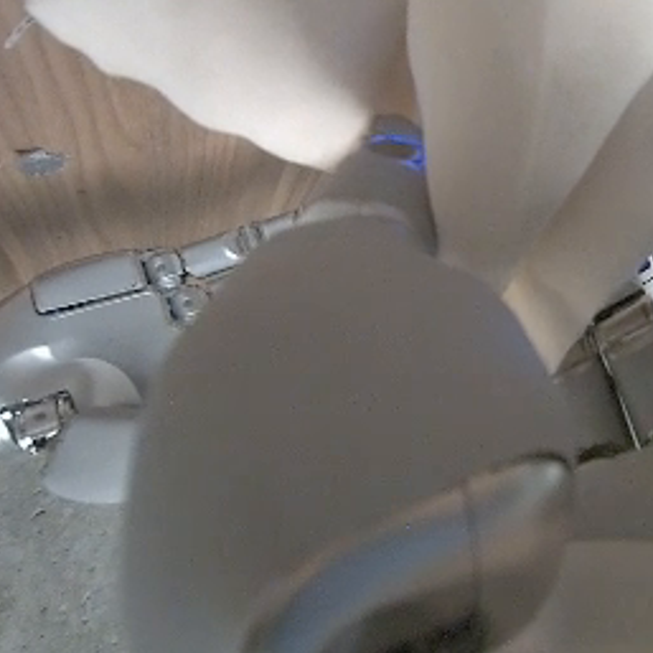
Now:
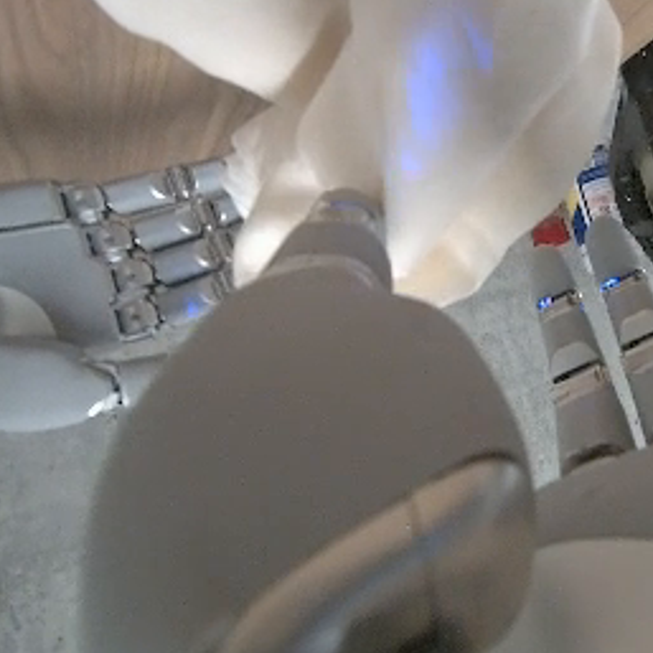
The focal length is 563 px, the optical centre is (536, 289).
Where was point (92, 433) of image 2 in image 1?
hidden
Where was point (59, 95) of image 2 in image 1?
[136, 180]
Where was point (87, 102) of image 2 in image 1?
[162, 184]
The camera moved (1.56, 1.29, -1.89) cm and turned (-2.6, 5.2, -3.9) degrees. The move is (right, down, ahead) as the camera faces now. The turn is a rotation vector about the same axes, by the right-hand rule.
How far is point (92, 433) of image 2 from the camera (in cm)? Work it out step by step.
In image 1: hidden, so can't triangulate
Depth by eye ≈ 66.6 cm
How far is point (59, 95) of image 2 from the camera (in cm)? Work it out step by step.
In image 1: (136, 180)
Lens distortion: small, but non-square pixels can throw off triangulation
Depth by eye ≈ 32.9 cm
